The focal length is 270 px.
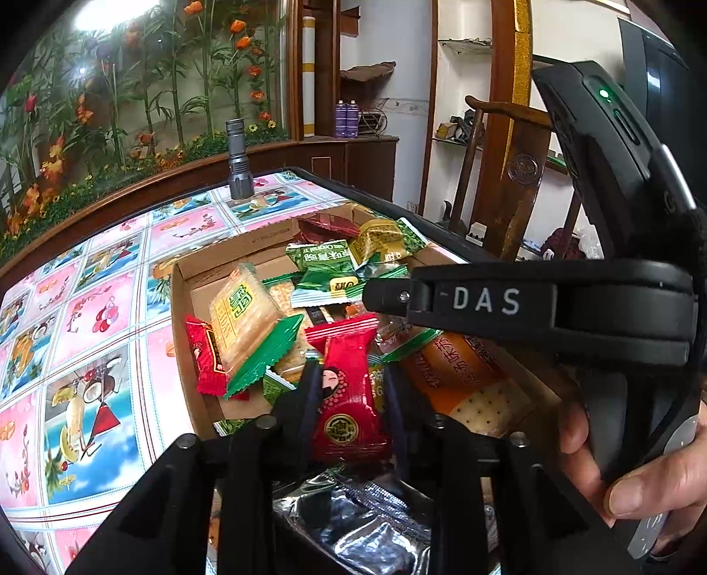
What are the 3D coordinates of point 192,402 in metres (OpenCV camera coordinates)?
(-0.082, 0.053, 0.114)

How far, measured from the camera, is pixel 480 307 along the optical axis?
61 mm

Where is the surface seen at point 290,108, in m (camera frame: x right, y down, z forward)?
(-0.327, -0.991, 1.142)

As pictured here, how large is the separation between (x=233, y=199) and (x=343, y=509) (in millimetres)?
507

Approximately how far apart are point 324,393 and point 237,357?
0.060 meters

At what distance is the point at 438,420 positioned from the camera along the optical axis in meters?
0.074

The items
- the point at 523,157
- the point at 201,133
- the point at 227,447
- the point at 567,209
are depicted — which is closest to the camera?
the point at 227,447

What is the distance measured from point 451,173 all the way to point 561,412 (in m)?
1.375

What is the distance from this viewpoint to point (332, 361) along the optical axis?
115 mm

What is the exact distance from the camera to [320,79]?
1.190 m

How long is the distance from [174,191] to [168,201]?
0.704 metres

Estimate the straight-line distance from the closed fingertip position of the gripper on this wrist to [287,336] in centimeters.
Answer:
3.7

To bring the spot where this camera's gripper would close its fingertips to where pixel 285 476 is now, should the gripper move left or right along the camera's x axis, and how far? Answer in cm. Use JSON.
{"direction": "left", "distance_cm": 1.8}

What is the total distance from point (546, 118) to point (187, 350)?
2.920 ft

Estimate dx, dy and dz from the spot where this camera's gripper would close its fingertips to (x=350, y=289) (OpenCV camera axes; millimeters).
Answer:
(-1, -40, 51)

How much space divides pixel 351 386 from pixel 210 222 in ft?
1.244

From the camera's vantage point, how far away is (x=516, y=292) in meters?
0.052

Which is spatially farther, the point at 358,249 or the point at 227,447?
the point at 358,249

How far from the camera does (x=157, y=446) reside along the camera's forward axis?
12.0 cm

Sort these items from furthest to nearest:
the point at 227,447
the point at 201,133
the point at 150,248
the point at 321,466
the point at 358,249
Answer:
1. the point at 201,133
2. the point at 150,248
3. the point at 358,249
4. the point at 321,466
5. the point at 227,447

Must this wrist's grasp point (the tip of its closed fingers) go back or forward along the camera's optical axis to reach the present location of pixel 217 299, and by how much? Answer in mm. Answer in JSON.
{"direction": "forward", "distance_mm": 60}

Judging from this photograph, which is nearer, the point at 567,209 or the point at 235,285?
the point at 235,285

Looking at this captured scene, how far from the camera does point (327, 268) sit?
7.22 inches

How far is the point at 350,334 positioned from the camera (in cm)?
12.9

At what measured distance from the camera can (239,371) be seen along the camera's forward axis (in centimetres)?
13.1

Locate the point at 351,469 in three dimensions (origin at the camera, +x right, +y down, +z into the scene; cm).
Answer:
(0.0, 6.9, 9.3)

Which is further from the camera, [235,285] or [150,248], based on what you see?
[150,248]
